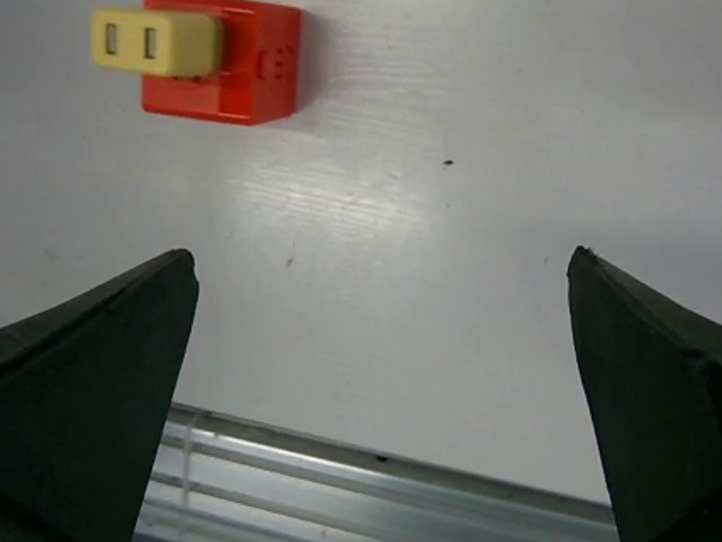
**Determine the axial distance between the fingertips and the red block. (in cm)**
15.4 centimeters

**The yellow plug — how far ahead of the fingertips along the approach axis in cm?**
13.6 centimeters

**How far should the hand move laterally to line up with the yellow plug in cm?**
9.9 centimeters left

**Lateral offset, tool tip to the red block in cm?**
6.5 centimeters left

